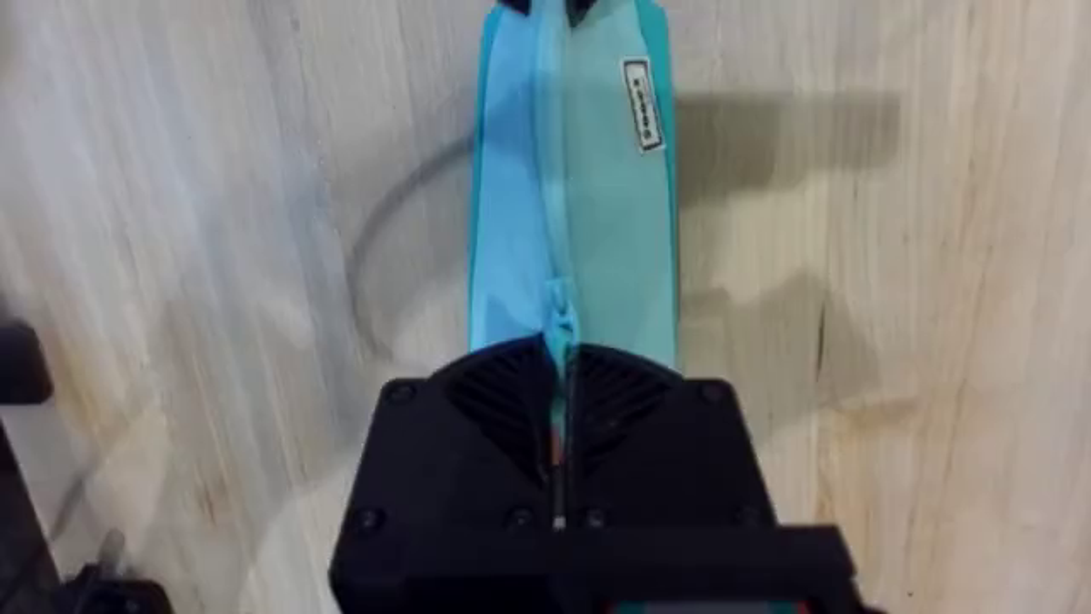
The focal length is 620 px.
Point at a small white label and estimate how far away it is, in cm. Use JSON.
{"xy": [634, 67], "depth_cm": 22.3}
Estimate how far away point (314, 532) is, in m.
0.359
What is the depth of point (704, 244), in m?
0.286
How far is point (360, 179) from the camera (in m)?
0.294
